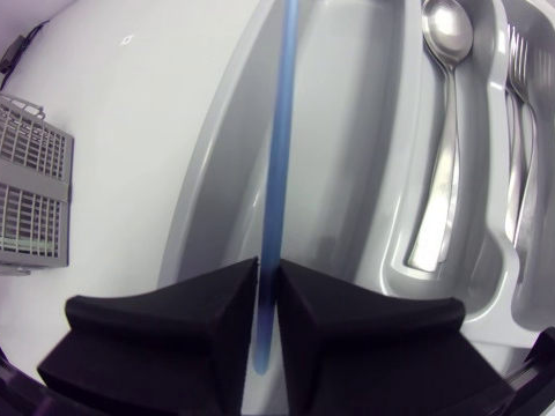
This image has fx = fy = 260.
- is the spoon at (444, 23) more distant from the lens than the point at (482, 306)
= Yes.
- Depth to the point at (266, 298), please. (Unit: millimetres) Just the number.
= 92
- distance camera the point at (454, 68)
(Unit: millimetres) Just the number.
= 134
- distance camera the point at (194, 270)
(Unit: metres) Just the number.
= 0.12
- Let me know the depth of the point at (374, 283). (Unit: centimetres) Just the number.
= 9
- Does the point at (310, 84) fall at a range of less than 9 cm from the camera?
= No.
